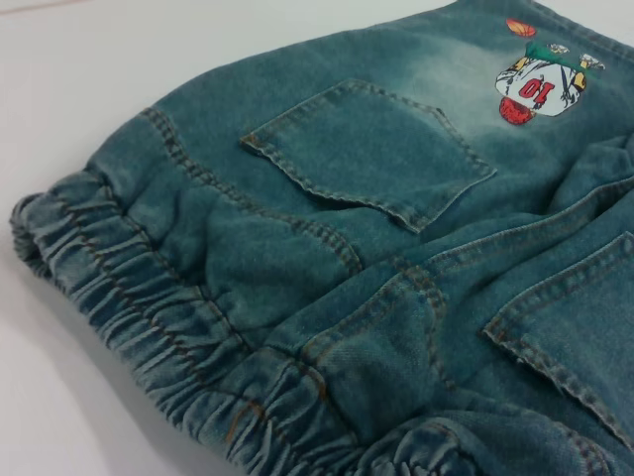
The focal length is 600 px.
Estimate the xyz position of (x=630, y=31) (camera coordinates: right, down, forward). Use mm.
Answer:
(307, -202, 584)

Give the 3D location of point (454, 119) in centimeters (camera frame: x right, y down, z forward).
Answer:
(9.4, -8.0, 39.7)

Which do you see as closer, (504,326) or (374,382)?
(374,382)

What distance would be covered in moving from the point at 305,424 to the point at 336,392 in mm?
18

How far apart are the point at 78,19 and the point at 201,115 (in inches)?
5.11

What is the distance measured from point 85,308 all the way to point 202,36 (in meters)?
0.231

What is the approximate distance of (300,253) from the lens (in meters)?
0.269

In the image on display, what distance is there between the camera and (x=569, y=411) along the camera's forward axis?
0.260 meters

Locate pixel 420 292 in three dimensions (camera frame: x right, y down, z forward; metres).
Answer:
(0.050, 0.023, 0.276)

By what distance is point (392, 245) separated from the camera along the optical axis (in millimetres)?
293

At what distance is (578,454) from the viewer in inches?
8.84

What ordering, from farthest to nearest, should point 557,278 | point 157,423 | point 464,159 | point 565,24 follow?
1. point 565,24
2. point 464,159
3. point 557,278
4. point 157,423

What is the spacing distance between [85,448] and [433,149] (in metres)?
0.251

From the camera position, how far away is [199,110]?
1.073 feet

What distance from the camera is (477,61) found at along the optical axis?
459 millimetres

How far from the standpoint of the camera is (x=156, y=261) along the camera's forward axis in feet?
0.859

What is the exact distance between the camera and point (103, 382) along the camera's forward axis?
0.237 metres

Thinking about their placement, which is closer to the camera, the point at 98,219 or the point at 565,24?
the point at 98,219

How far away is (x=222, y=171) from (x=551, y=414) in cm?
19.1

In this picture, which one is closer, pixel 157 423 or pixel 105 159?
pixel 157 423

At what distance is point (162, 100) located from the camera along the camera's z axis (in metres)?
0.316

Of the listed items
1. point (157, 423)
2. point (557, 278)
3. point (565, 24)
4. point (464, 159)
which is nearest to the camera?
point (157, 423)

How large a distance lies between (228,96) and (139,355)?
0.546 ft
